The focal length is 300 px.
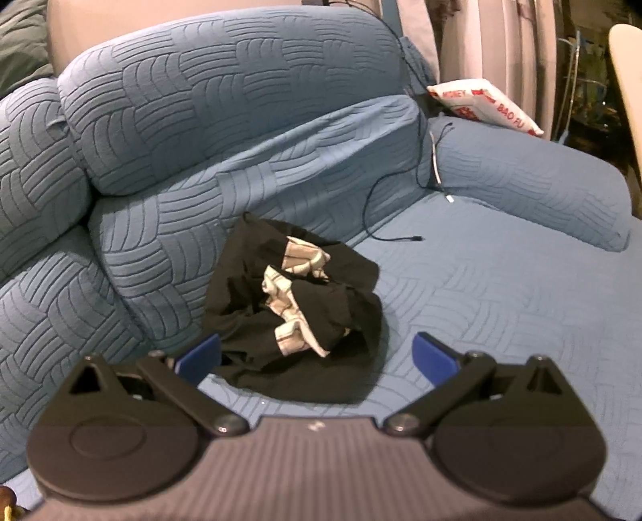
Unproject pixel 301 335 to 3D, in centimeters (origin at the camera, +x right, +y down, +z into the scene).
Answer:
(-2.2, 7.4, 36.6)

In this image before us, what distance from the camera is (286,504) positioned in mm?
40

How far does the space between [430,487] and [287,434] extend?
0.106 feet

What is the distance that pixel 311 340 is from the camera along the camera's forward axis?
1.162 ft

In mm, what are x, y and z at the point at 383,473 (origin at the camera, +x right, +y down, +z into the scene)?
(12, 37, 47)

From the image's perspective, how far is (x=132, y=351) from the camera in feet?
1.385

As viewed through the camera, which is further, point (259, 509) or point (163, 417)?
point (163, 417)

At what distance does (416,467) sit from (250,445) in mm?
34

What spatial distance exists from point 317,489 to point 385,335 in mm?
388

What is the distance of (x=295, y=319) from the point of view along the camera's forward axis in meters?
0.366

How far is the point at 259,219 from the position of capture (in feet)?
1.385

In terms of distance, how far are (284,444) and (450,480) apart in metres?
0.034

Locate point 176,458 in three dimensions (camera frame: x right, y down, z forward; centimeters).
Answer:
(-2.9, 3.7, 4.7)

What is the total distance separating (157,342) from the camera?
0.449 metres

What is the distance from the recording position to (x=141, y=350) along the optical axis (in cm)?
43.5

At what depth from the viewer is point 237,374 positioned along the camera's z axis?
387mm

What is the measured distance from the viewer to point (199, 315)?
46.2 cm
